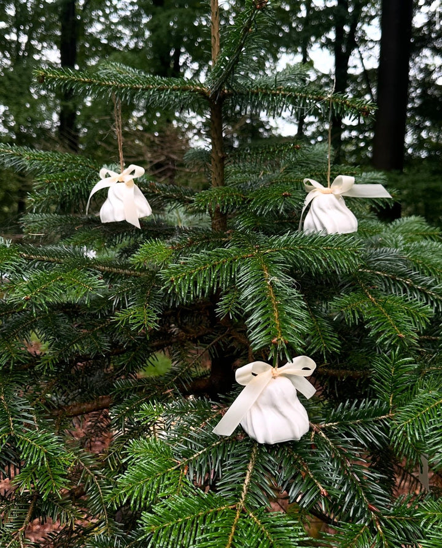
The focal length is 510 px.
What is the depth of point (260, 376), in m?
0.39
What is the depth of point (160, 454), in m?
0.39
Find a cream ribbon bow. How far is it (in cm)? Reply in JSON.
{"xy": [258, 384], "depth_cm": 38.8}
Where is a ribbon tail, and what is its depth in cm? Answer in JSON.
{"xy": [242, 404], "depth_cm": 38.3}
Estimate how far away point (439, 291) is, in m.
0.49
